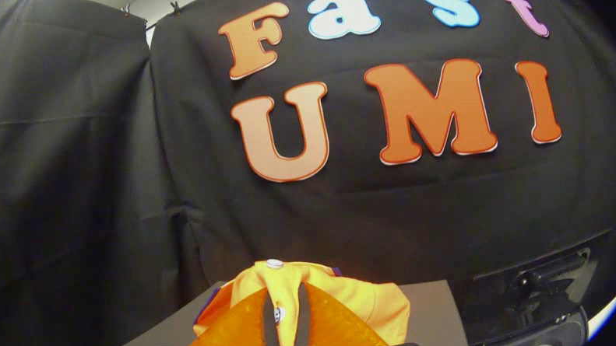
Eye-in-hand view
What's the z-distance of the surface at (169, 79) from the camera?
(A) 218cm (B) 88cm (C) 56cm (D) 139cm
B

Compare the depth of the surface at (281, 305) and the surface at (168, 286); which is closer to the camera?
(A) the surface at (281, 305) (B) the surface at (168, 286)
A

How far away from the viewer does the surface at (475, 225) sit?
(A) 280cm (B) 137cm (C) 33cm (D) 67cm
D

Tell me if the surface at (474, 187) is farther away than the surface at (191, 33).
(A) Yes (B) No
B

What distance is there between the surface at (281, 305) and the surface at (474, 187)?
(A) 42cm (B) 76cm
B

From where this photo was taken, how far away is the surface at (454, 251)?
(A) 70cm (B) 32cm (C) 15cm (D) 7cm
A

